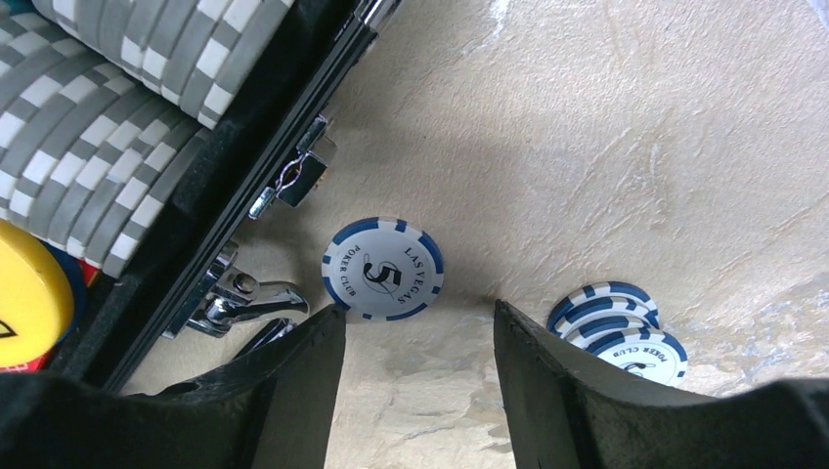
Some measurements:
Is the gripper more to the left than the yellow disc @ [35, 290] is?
Nope.

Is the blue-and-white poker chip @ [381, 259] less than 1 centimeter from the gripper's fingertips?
Nope.

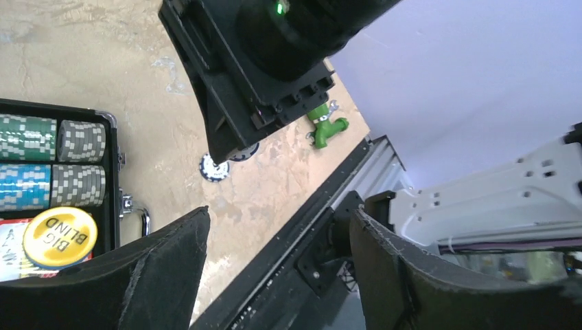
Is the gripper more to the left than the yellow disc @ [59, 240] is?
Nope.

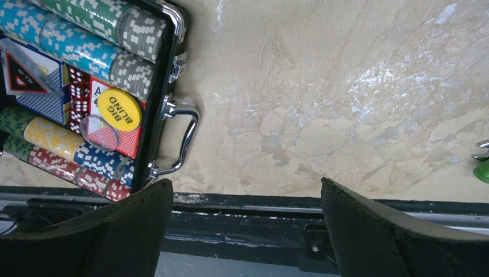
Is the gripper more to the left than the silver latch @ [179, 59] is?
Nope.

